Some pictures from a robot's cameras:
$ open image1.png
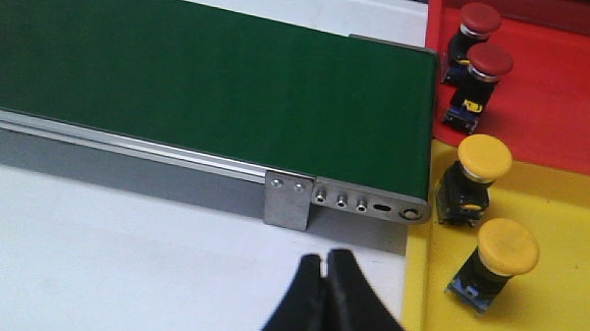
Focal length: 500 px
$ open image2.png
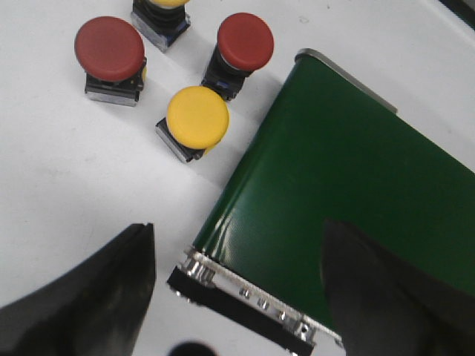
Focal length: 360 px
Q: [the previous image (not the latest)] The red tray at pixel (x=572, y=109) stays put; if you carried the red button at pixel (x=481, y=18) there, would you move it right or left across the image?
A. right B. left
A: A
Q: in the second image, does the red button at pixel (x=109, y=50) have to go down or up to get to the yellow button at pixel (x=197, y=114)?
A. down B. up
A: A
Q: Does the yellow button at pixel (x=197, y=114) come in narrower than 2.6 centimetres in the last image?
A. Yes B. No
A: B
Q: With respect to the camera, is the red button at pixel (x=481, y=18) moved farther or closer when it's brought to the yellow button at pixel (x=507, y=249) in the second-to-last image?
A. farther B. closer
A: B
